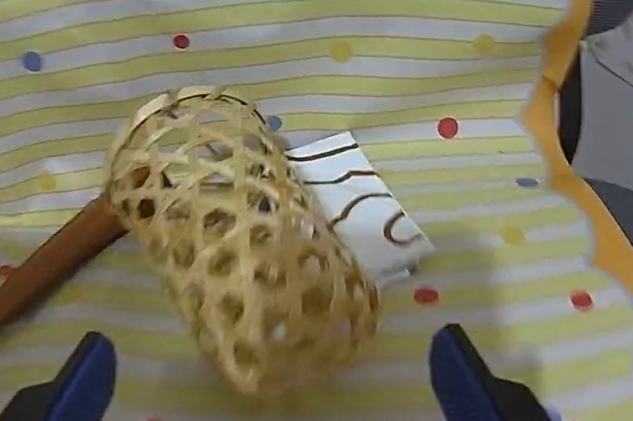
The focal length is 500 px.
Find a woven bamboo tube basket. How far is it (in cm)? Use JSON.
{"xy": [252, 245], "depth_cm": 17.4}
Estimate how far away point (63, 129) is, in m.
0.312
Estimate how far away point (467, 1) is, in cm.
26.3
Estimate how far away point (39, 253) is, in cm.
26.8
